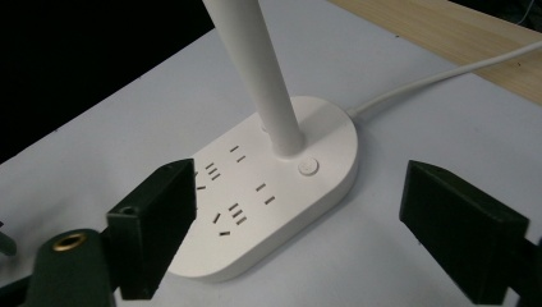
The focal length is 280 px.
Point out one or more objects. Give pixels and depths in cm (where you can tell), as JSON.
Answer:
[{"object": "white cord", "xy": [441, 77]}, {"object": "small round button", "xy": [308, 166], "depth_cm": 19.8}]

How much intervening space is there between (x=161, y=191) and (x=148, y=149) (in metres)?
0.25

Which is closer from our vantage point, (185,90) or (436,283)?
(436,283)

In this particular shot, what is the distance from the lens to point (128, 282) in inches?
2.66

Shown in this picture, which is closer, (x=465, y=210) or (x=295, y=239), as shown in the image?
(x=465, y=210)

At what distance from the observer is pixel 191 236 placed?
0.20m

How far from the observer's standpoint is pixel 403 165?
0.700 feet

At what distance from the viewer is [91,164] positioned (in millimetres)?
318

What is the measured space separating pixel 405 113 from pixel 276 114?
0.427 feet

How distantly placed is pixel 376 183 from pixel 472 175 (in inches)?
2.53

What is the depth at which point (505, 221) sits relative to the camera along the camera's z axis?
6.1 centimetres

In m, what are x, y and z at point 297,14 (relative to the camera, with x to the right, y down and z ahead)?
(0.034, -0.178, 0.355)

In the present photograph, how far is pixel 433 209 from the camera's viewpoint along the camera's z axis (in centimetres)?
8.3

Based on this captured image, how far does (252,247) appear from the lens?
0.18 m

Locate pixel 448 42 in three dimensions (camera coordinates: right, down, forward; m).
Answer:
(0.178, -0.111, 0.276)

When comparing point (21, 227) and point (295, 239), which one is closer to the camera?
point (295, 239)

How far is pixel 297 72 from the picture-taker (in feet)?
0.99

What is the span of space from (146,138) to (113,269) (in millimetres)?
270
